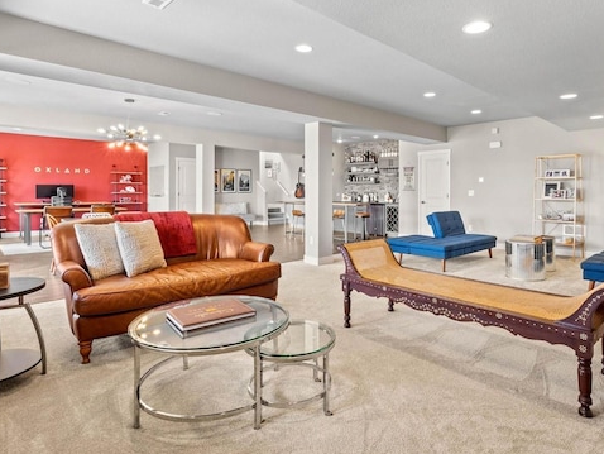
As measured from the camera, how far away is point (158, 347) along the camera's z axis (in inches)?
76.4

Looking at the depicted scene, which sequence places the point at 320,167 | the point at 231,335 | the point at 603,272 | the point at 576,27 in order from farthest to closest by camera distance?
the point at 320,167
the point at 603,272
the point at 576,27
the point at 231,335

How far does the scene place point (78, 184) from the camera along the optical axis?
35.2 feet

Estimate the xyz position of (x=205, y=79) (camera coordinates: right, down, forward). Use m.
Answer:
(-1.09, -1.70, 4.42)

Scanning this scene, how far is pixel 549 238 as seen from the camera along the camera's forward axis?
532 cm

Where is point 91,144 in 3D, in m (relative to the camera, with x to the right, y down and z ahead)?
(-5.59, -2.24, 10.78)

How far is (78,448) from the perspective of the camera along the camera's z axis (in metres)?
1.93

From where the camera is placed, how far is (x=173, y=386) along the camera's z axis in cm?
247

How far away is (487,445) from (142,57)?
13.9 ft

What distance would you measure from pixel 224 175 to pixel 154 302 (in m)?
9.51

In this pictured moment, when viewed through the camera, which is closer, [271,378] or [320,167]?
[271,378]

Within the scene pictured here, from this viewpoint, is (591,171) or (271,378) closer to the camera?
(271,378)

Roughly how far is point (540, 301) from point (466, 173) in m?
5.97

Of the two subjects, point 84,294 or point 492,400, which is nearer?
point 492,400

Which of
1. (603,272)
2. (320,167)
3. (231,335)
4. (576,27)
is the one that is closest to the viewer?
(231,335)

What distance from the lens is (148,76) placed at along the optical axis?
401 cm

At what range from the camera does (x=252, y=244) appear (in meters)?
4.02

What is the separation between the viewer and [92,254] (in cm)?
323

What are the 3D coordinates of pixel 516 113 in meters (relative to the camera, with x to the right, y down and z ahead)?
(3.91, -2.07, 6.65)

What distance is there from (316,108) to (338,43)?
6.63 ft

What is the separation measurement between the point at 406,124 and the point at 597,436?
622 centimetres

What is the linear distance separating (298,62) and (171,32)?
53.1 inches

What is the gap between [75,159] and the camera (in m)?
10.6
